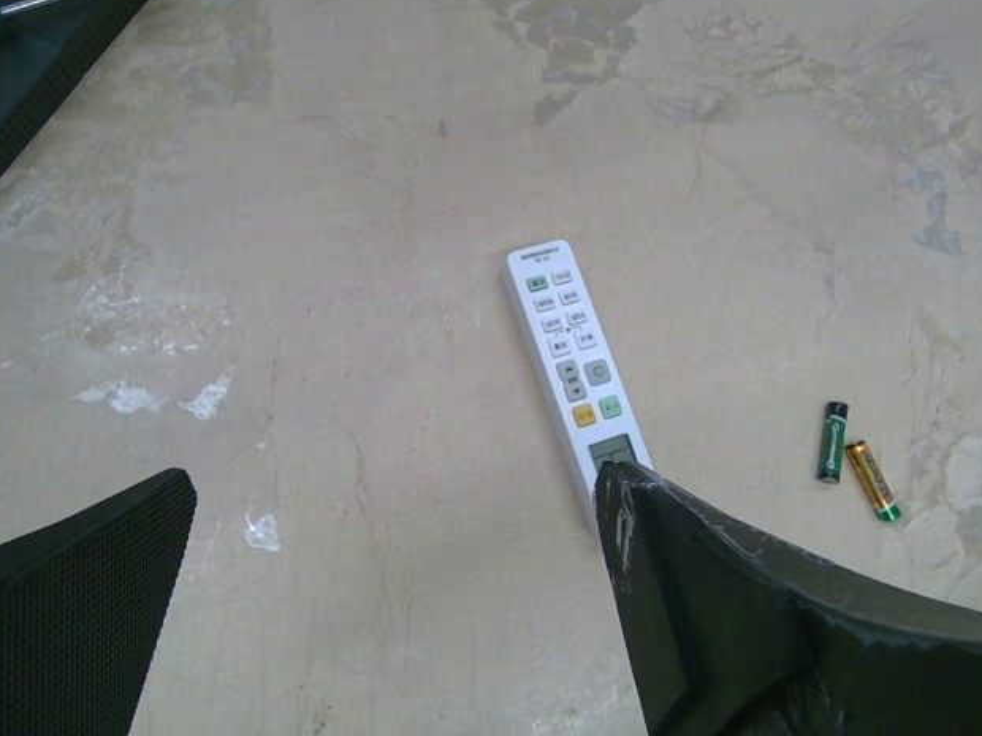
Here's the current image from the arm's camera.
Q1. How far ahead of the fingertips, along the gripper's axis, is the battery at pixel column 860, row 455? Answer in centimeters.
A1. 11.9

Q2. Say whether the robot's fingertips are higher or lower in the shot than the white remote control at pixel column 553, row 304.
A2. lower

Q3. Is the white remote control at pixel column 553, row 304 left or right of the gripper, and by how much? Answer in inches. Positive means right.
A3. 2.6

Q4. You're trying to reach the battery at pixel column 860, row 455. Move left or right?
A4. right

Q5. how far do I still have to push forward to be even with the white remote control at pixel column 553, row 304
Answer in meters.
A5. 0.167

